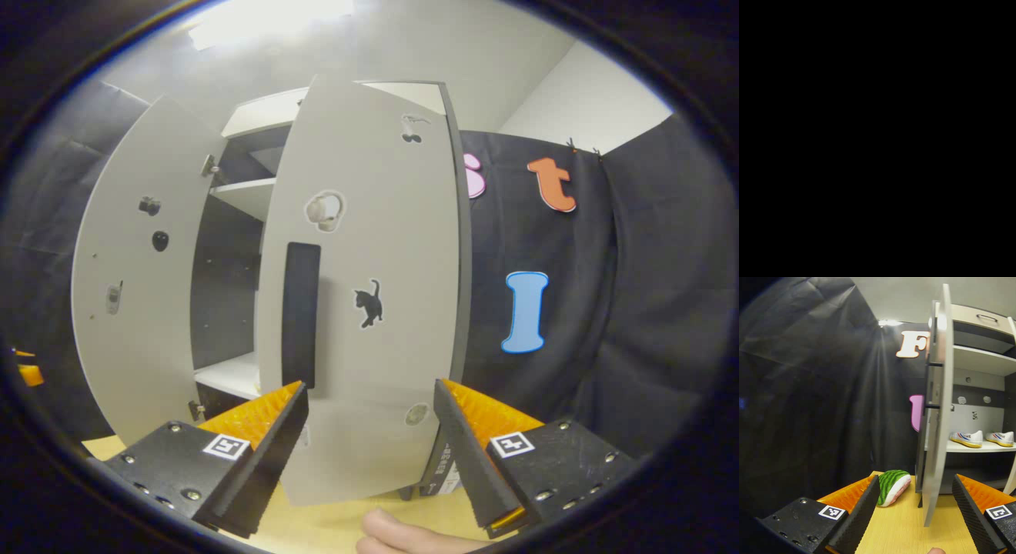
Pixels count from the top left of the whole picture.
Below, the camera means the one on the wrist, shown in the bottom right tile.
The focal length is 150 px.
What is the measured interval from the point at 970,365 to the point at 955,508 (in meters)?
0.781

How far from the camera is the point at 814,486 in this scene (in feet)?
1.741

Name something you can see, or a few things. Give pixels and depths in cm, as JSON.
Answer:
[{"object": "shoe cabinet", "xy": [985, 365], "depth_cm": 52.8}]

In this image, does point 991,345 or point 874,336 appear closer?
point 991,345

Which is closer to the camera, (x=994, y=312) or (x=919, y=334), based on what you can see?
(x=994, y=312)

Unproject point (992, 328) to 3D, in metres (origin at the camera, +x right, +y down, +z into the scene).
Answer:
(0.481, -0.461, 0.384)

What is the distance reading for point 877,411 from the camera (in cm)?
102.2

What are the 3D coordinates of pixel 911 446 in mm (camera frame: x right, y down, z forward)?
(235, 252, 991)

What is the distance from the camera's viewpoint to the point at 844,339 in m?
0.629

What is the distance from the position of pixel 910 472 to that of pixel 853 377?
0.848 meters

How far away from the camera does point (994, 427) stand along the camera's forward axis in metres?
0.606

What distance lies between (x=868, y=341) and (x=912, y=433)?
2.661ft

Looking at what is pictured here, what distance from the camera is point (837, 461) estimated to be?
0.738 meters

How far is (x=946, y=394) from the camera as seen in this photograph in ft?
0.735

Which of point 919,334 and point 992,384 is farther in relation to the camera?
point 919,334

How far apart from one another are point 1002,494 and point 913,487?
2.262 feet

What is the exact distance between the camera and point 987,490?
0.080m

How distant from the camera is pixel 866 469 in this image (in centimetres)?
96.1
